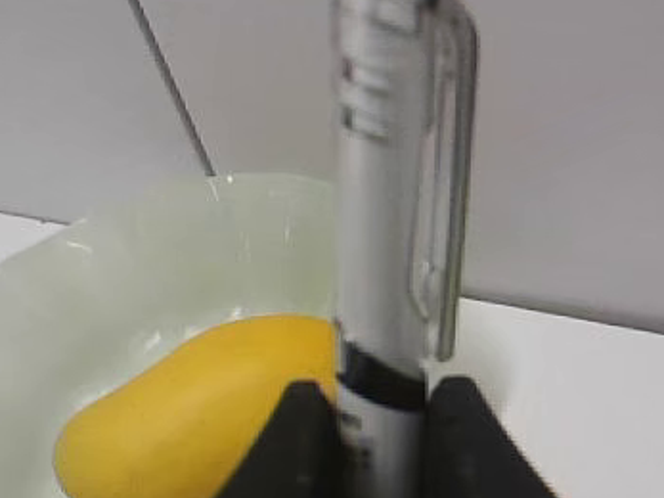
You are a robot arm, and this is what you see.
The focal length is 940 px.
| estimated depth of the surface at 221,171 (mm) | 449 |
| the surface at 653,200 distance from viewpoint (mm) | 333 |
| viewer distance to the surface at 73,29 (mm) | 430 |
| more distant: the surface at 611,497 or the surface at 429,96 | surface at 611,497 |
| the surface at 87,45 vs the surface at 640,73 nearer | surface at 640,73 |
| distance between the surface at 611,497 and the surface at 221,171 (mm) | 236 |
